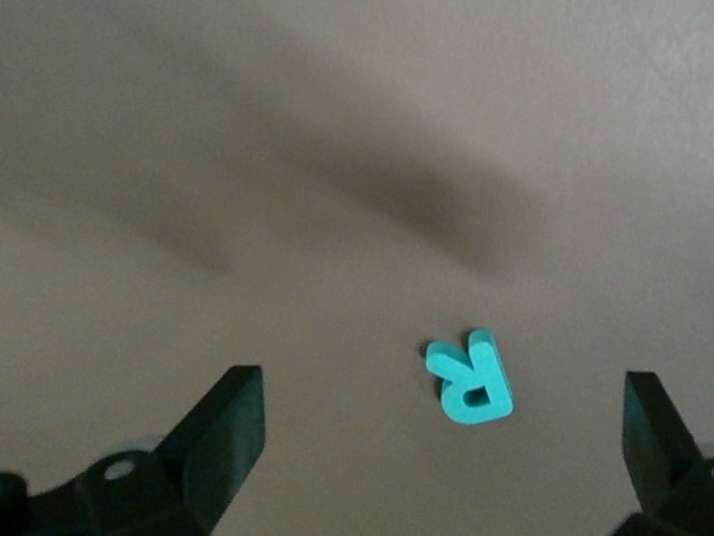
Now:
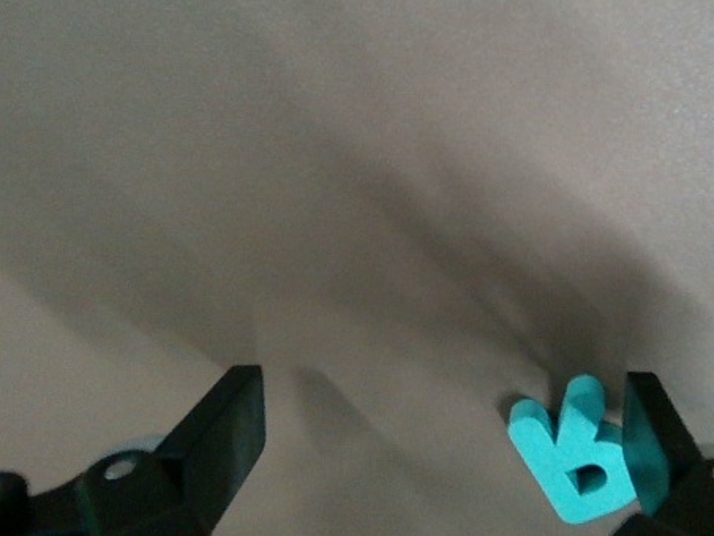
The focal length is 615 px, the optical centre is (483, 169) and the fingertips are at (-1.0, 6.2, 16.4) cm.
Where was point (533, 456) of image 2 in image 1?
[440, 381]
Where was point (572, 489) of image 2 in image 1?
[464, 403]
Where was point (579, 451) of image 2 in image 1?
[472, 377]
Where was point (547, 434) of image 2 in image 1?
[451, 364]
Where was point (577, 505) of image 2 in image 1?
[466, 412]
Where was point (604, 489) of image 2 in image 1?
[489, 403]
